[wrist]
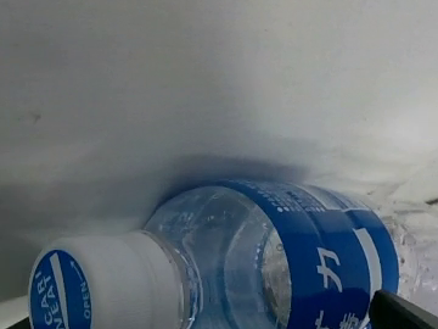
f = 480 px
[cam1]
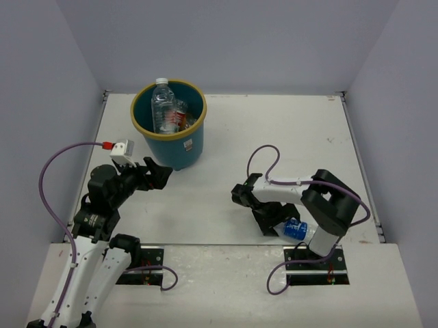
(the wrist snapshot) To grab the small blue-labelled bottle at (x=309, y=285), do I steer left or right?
Right.
